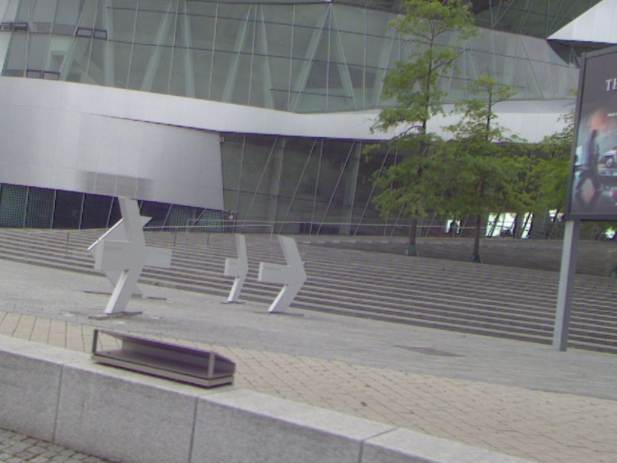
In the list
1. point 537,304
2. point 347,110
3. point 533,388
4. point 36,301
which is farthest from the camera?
point 347,110

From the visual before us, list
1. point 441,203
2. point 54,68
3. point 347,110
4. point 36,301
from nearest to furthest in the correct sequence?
point 36,301 → point 441,203 → point 54,68 → point 347,110

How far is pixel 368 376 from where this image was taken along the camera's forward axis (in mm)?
8744

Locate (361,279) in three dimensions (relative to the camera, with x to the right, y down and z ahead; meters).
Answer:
(1.87, 1.68, 27.34)

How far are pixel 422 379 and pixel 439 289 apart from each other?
17.1 meters

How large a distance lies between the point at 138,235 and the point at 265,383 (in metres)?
5.03

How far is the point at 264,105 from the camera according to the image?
56.8 metres

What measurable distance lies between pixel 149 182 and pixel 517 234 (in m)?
31.3

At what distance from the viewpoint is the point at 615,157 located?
1657cm

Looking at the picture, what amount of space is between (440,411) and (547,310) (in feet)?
57.7

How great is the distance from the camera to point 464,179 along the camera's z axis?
36.8 metres

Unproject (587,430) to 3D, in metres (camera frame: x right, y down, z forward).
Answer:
(2.65, 1.85, 7.53)

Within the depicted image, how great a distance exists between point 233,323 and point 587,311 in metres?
15.2

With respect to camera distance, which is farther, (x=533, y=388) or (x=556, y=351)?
(x=556, y=351)

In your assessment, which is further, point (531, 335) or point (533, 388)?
point (531, 335)

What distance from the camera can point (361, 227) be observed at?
64910 mm

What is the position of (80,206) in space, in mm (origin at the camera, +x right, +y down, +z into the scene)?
(-16803, -1813, 53238)

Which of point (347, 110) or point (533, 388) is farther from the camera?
point (347, 110)

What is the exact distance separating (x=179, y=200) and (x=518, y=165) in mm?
26288

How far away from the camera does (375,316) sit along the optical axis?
69.1 feet

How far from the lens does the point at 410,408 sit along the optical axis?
24.0ft

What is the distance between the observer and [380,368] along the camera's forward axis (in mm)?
9457

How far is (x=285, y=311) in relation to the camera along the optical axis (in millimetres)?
17681
